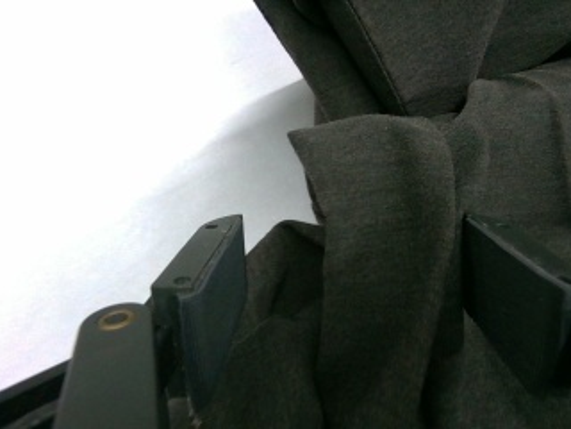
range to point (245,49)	9.7 inches
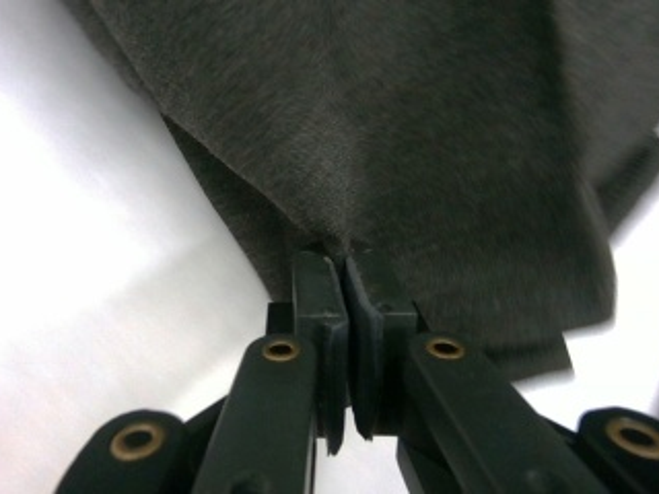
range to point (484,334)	6.0 inches
